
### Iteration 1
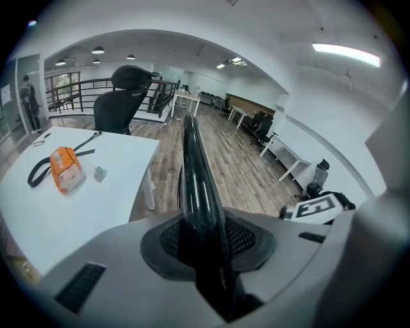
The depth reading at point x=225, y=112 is 5.1 meters.

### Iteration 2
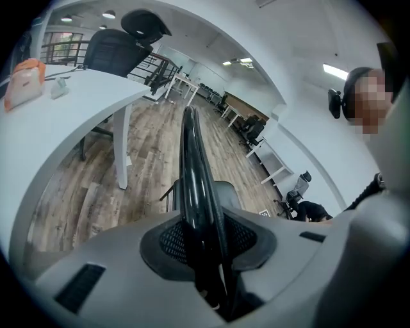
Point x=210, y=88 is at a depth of 5.4 meters.
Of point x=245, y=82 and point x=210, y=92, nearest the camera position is point x=245, y=82.
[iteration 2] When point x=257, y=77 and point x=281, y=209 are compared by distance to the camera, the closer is point x=281, y=209.
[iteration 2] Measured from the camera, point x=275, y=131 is 2.9 meters away.

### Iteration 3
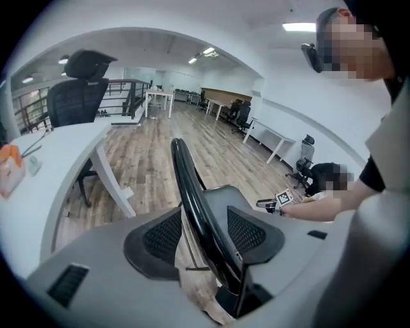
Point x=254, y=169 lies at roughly 1.7 meters from the camera.
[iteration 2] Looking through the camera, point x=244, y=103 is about 4.4 meters away.
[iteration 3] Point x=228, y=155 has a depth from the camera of 1.9 meters.
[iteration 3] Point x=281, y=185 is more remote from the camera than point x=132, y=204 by 0.8 meters.
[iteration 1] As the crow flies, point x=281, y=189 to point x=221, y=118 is 4.2 meters.
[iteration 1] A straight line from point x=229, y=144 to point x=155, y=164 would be 1.9 meters long.
